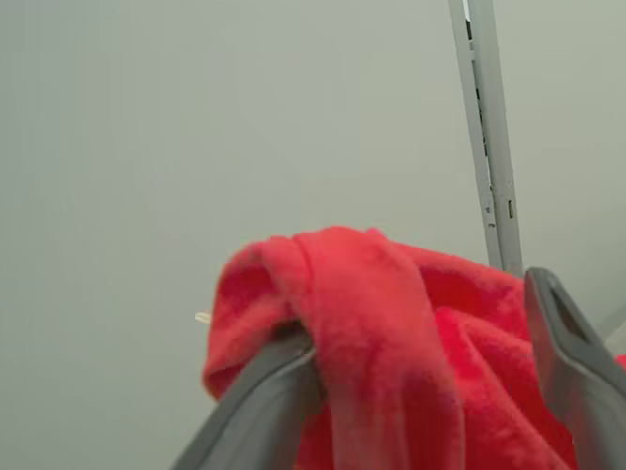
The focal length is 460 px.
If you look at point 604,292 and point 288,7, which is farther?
point 604,292

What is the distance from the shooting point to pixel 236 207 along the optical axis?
0.58 m

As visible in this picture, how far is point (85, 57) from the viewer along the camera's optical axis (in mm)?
499

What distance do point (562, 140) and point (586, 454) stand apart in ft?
2.79

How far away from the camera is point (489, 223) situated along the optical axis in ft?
2.47

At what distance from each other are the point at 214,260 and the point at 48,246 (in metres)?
0.16

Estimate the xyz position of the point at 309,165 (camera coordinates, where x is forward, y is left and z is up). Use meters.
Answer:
(0.611, 0.001, 0.090)

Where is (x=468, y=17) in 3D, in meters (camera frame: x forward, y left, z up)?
(0.670, -0.232, 0.331)

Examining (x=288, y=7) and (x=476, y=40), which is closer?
(x=288, y=7)

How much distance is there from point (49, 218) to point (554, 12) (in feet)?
2.56

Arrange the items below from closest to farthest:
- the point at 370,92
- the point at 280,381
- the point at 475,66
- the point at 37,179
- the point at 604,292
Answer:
the point at 280,381 → the point at 37,179 → the point at 370,92 → the point at 475,66 → the point at 604,292

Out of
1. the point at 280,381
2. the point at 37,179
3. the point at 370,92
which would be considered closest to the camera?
the point at 280,381

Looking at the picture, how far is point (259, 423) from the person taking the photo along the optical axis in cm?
7.2

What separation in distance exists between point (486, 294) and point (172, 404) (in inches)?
21.88

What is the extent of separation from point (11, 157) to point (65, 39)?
0.12 meters

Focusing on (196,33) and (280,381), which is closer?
(280,381)

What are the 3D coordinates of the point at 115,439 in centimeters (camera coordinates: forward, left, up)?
(57.6, 22.3, -23.6)

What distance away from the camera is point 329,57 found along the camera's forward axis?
59.4 cm

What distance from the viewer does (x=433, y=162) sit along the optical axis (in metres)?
0.69

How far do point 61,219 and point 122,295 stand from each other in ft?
0.32

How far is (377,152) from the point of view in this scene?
64.7 cm

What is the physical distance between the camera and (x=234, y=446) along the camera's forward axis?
0.224ft

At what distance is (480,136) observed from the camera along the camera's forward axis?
71.5 centimetres
